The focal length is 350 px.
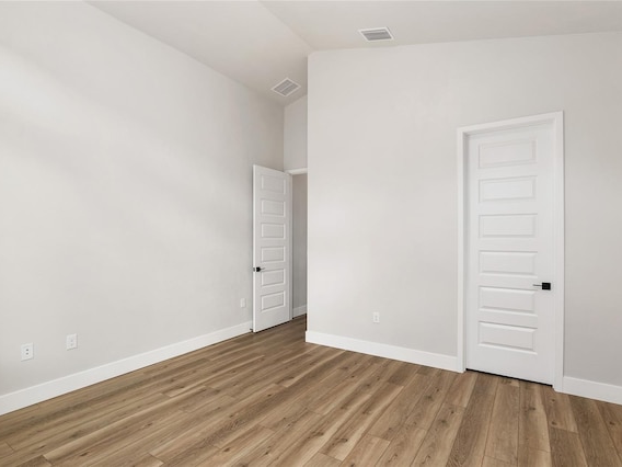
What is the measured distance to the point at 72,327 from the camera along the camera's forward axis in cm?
306

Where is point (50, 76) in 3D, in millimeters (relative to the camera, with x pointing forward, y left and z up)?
(2935, 2112, 1279)

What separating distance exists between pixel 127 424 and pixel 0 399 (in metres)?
1.00

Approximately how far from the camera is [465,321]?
3455mm

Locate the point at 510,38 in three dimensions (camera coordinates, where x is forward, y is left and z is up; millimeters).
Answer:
(3173, -1812, 1760)

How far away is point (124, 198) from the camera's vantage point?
346 cm

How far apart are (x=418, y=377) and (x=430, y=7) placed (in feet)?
10.7

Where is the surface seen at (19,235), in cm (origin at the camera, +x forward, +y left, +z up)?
(275, 222, -1)

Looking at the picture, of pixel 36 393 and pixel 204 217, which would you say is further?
pixel 204 217

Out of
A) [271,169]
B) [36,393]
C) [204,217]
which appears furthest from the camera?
[271,169]

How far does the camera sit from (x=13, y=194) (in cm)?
272

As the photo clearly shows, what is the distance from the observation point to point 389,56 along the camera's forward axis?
383cm

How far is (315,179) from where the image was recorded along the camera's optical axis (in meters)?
4.35

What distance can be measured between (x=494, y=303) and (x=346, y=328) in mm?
1606

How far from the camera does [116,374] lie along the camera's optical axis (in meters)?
3.35

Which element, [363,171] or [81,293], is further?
[363,171]

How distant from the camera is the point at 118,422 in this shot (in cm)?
254

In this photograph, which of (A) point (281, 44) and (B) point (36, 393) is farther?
(A) point (281, 44)

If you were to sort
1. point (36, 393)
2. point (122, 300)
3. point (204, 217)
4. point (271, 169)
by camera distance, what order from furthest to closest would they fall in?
point (271, 169)
point (204, 217)
point (122, 300)
point (36, 393)

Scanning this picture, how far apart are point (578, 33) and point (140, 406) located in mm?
4628

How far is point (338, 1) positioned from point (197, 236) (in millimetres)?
2809

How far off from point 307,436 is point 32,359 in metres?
2.23

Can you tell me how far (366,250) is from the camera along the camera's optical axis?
3987mm
